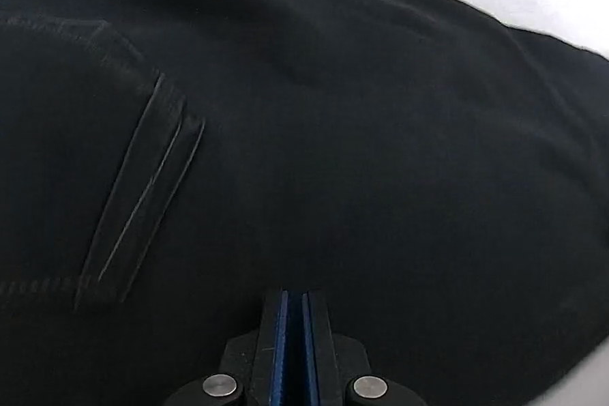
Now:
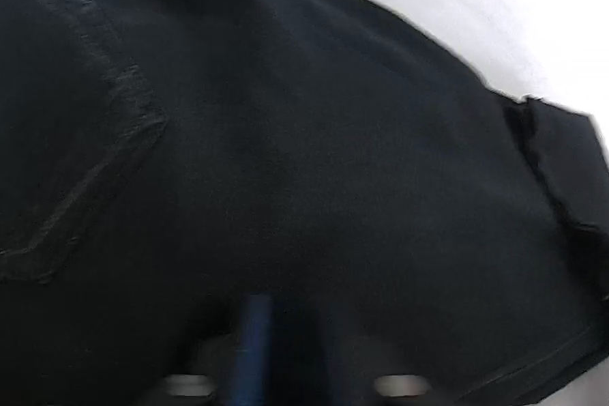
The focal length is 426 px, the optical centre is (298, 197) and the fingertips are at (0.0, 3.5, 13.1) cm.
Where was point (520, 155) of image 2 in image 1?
[550, 91]
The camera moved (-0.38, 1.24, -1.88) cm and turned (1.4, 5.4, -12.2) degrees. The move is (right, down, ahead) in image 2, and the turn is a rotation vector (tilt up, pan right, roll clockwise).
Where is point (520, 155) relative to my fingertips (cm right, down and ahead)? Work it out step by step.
Match in image 1: (550, 91)
Lens distortion: too large to triangulate
Depth by eye ≈ 23.4 cm
Right of the camera ≈ 13.5 cm
Down from the camera ≈ -2.5 cm
Offset = (right, down, depth) - fingertips = (13.5, -2.5, 23.4) - (0.0, 3.5, 13.1) = (13.5, -6.0, 10.3) cm
If I closed now, would that point be between the fingertips? no
